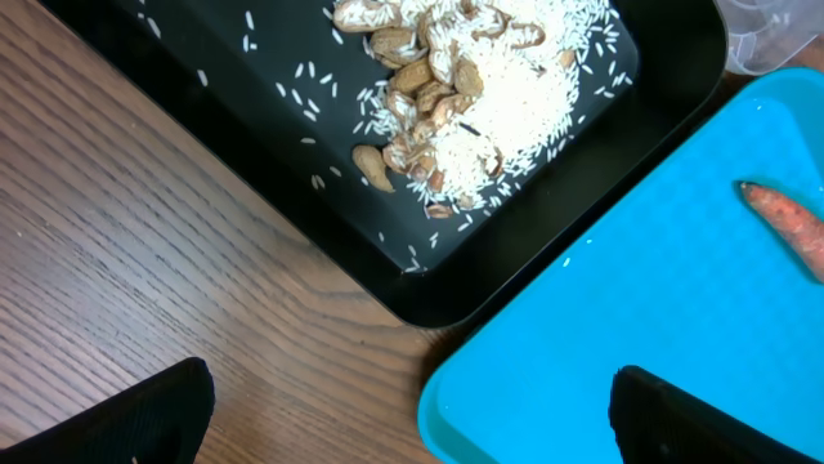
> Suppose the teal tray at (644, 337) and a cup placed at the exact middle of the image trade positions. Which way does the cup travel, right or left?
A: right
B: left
A
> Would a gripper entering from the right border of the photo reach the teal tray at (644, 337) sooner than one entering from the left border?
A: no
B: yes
B
